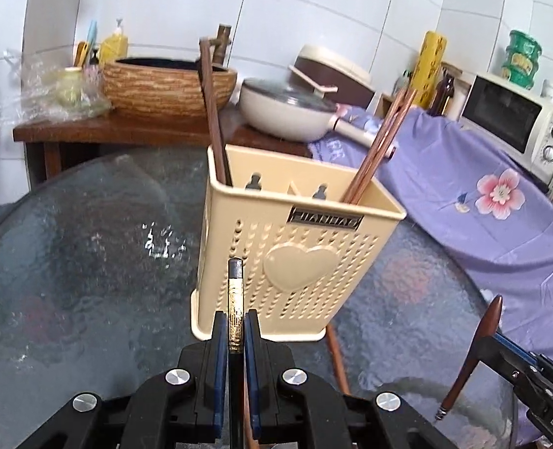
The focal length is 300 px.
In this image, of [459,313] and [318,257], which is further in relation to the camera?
[459,313]

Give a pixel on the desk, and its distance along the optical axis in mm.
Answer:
(80,264), 278 mm

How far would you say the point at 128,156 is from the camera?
52.0cm

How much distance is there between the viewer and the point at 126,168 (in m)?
0.478

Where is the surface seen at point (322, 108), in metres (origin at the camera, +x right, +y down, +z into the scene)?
(0.129, -0.309, 0.765)

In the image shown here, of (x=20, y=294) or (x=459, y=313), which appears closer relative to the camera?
(x=20, y=294)

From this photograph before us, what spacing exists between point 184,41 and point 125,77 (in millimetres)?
442

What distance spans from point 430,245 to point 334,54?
0.720 m

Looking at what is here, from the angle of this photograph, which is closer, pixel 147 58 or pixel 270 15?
pixel 147 58

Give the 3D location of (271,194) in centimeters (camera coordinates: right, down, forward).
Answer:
(-0.3, -1.7, 17.6)

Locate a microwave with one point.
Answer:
[519,119]

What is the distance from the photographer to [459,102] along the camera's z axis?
0.941m

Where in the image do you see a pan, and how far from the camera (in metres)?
[287, 108], 0.730 metres

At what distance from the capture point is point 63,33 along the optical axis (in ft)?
2.162

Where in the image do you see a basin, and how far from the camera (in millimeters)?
(168, 89), 631 millimeters

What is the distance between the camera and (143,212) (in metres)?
0.387

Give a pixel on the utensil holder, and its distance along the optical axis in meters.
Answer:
(295, 254), 0.208 meters

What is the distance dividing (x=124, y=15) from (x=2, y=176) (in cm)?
68.7

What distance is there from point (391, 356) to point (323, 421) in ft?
0.930

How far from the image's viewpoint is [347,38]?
105.9cm

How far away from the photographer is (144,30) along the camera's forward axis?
33.12 inches

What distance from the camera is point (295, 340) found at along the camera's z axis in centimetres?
28.1
